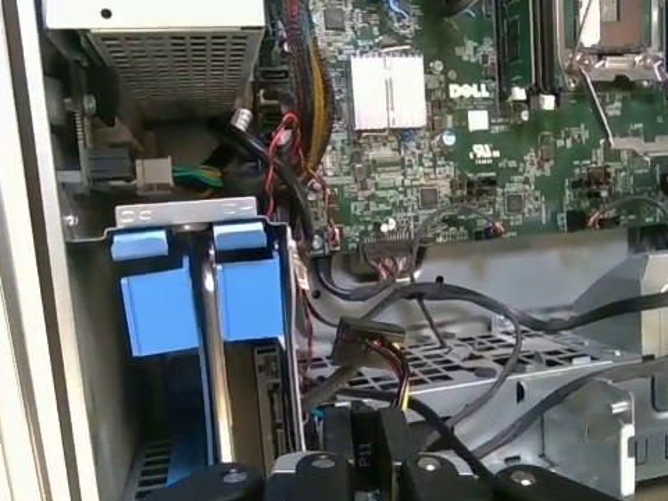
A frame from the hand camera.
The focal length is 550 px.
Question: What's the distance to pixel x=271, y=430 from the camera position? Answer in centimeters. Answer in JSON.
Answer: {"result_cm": 19.1}

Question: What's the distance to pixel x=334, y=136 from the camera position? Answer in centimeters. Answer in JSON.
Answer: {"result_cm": 32.5}

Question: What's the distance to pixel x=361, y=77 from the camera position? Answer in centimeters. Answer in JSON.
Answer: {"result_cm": 32.0}

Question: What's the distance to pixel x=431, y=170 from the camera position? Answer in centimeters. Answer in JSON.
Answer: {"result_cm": 34.0}

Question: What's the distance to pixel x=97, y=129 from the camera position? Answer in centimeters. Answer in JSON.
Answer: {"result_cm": 19.4}

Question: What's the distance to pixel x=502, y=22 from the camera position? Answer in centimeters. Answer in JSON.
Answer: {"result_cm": 33.9}

